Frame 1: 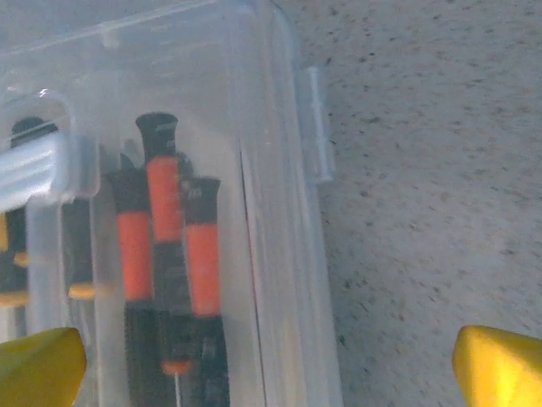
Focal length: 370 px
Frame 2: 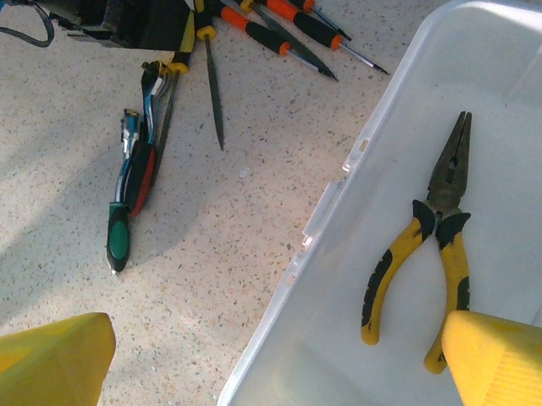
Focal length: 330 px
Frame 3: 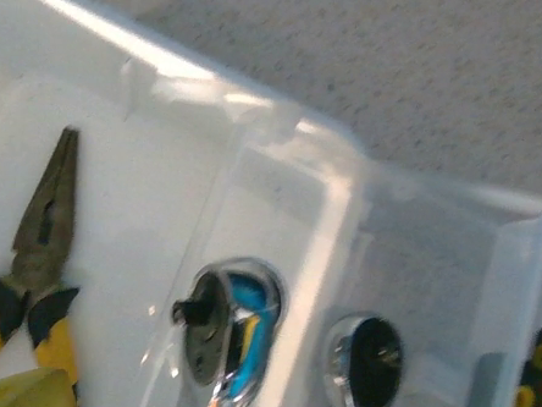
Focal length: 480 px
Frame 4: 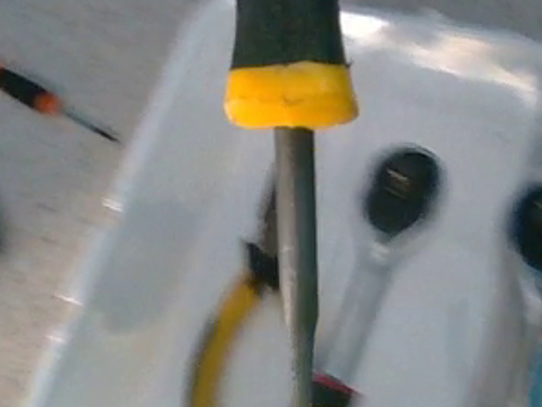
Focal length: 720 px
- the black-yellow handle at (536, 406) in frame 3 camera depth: 5 inches
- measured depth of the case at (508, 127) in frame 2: 8 inches
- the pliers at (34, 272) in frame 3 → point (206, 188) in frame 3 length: 3 inches
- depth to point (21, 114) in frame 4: 16 inches
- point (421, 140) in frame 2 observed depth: 9 inches
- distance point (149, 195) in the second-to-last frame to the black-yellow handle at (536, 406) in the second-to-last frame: 7 inches
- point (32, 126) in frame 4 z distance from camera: 16 inches
